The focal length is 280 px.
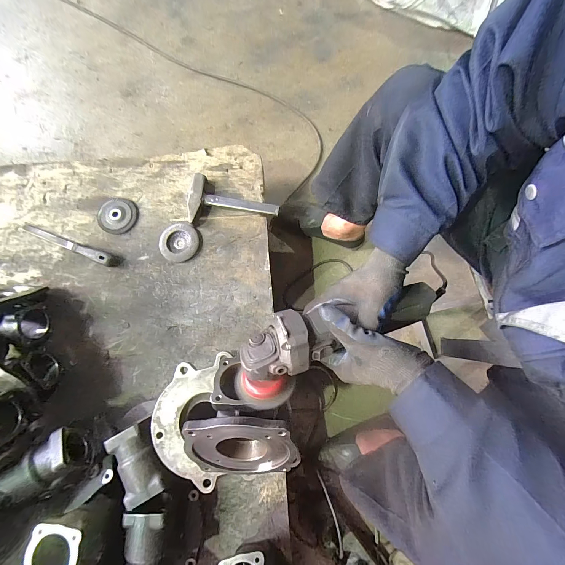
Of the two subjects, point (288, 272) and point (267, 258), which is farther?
point (288, 272)

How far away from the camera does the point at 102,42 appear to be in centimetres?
106.6

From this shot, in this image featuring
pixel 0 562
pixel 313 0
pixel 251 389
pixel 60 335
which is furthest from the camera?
pixel 313 0

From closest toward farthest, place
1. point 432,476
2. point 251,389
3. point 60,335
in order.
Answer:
1. point 432,476
2. point 251,389
3. point 60,335

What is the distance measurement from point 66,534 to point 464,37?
168.5 cm

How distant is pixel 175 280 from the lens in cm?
67.1

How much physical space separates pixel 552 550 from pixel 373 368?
0.178m

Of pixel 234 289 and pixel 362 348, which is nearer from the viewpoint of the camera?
pixel 362 348

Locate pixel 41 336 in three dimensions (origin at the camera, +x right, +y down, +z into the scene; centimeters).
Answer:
(-53.2, 12.0, 61.2)

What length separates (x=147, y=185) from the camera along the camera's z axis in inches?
28.46

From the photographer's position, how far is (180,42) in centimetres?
103.7

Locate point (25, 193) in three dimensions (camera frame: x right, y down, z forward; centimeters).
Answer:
(-67.0, -23.2, 72.3)

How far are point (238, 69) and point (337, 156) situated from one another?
74.2 centimetres

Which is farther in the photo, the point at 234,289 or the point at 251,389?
the point at 234,289

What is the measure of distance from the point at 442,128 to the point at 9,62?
1536 mm

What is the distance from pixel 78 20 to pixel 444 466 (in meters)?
1.788

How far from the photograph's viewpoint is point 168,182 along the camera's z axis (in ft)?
2.382

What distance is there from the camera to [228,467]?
433 mm

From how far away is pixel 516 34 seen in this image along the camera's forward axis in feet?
0.754

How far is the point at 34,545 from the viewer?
43.0 centimetres

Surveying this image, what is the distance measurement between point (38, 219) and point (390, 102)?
0.845m

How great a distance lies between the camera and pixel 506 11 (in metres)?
0.259

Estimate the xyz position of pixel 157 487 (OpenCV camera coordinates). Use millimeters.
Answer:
(-218, 359, 485)
